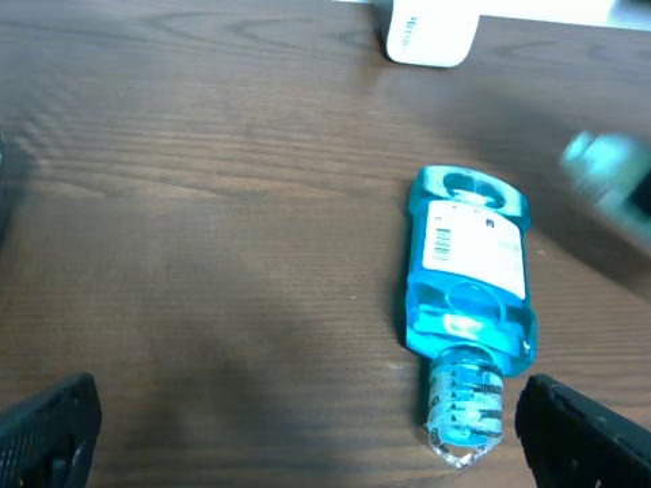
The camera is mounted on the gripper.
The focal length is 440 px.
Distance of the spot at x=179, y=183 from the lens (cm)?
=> 28.8cm.
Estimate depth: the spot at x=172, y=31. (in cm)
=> 41.5cm.
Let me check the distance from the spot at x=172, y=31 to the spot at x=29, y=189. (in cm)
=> 23.2cm.
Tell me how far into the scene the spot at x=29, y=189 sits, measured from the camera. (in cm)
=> 26.2cm.
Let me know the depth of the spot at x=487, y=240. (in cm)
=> 25.5cm.
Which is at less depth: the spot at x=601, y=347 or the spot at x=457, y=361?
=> The spot at x=457, y=361.
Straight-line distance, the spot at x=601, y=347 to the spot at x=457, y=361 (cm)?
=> 11.4cm.
